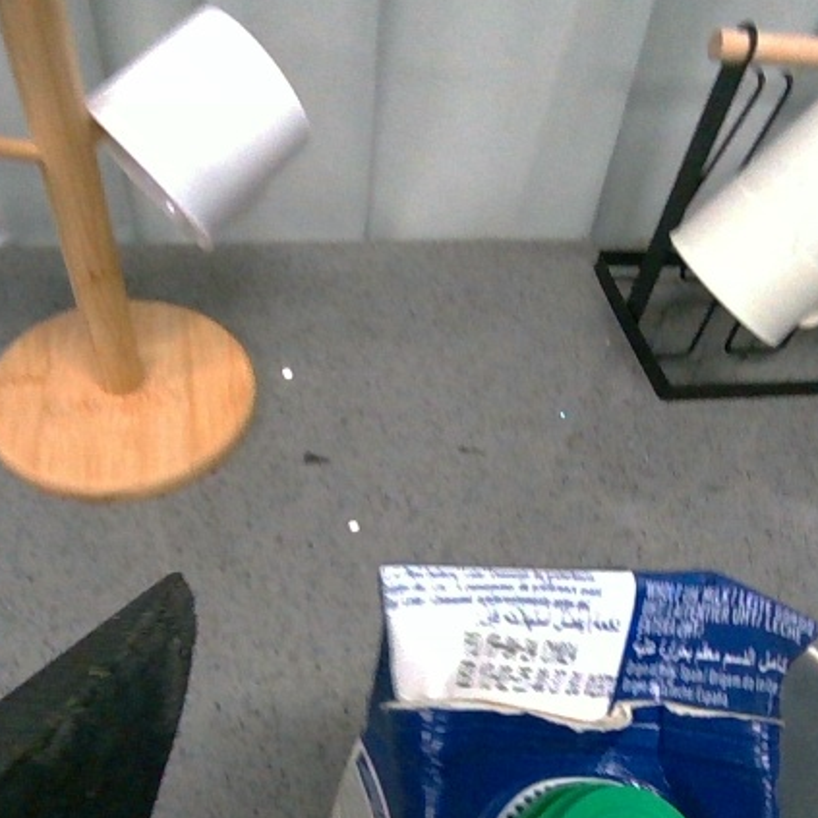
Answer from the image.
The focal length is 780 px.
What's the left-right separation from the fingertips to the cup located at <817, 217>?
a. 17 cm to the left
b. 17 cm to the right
b
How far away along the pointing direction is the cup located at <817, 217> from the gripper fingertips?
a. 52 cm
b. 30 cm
b
